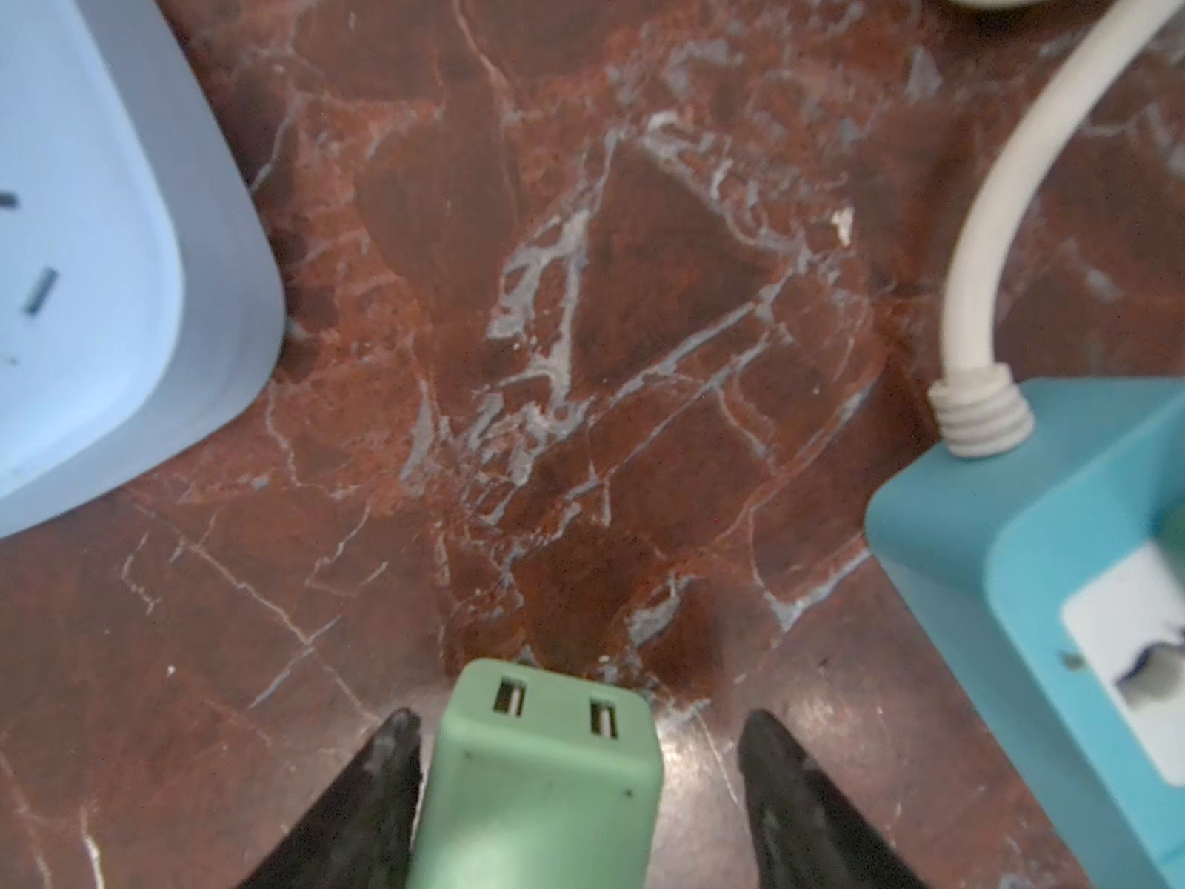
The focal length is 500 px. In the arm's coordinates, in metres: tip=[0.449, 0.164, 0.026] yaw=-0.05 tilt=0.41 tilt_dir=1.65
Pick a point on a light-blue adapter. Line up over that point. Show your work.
Light-blue adapter: pixel (1089, 535)
Going straight down, the gripper lands at: (568, 734)
Gap right in the picture ≈ 0.077 m
Gap up in the picture ≈ 0.040 m
Picture right, in the arm's axes = (cos(yaw), sin(yaw)) = (cos(-0.05), sin(-0.05)) = (0.999, -0.050)
Picture up, in the arm's axes = (-sin(yaw), cos(yaw)) = (0.050, 0.999)
Move = gap right × picture right + gap up × picture up = 0.077 × (0.999, -0.050) + 0.040 × (0.050, 0.999) = (0.079, 0.036) m
Goal = tip + move = (0.449, 0.164) + (0.079, 0.036) = (0.528, 0.200) m
Length of the move = √(0.079² + 0.036²) = 0.087 m
Lined up to begin with (within 0.02 m)? 0.087 ≥ 0.02, so no
